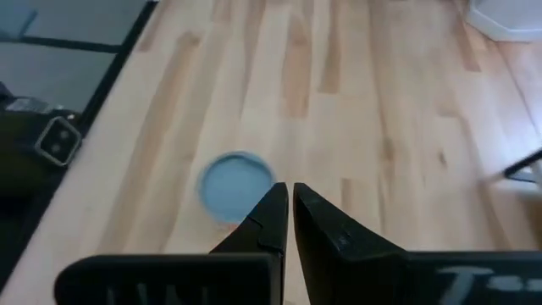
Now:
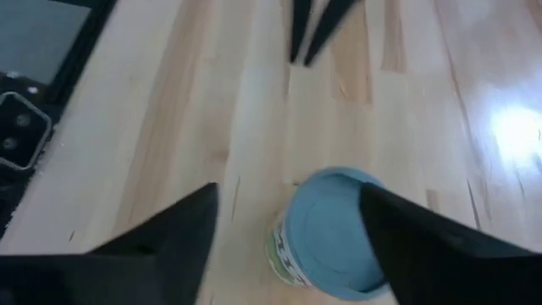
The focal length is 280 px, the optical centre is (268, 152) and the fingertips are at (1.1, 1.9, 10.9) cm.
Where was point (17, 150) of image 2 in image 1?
[59, 153]
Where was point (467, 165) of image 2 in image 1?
[379, 161]
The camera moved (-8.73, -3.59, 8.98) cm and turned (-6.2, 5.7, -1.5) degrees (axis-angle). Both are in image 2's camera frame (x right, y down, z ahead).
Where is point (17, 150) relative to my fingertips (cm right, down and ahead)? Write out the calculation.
Match in image 1: (59, 153)
Lens distortion: small
Without the rotation = (59, 153) rotated by (6.2, -5.7, 1.5) degrees = (11, 115)
Parallax in y = 115 − 150 = -35 px
Pixels from centre = 115 − 152 = -37 px
Depth = (focal length × move down − pixels from centre × move ahead) / parallax = (280 × (-3.59) − (-37) × 8.98) / (-35) = (-1005.2 − (-332.26)) / (-35) = -672.94 / (-35) = 19.2 cm
Right of the camera ≈ -17.5 cm
Down from the camera ≈ -0.2 cm
Offset = (right, down, depth) − fingertips = (-17.5, -0.2, 19.2) − (1.1, 1.9, 10.9) = (-18.6, -2.1, 8.3) cm
Between the fingers? no
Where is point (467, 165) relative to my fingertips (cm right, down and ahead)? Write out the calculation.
Match in image 1: (379, 161)
Lens distortion: small
Without the rotation = (379, 161) rotated by (6.2, -5.7, 1.5) degrees = (348, 133)
Parallax in x = 348 − 467 = -119 px
Pixels from centre = 348 − 268 = 80 px
Depth = (focal length × move right − pixels from centre × move ahead) / parallax = (280 × (-8.73) − 80 × 8.98) / (-119) = (-2444.4 − 718.4) / (-119) = -3162.8 / (-119) = 26.6 cm
Right of the camera ≈ 19.2 cm
Down from the camera ≈ 1.2 cm
Offset = (right, down, depth) − fingertips = (19.2, 1.2, 26.6) − (1.1, 1.9, 10.9) = (18.1, -0.7, 15.7) cm
Between the fingers? no
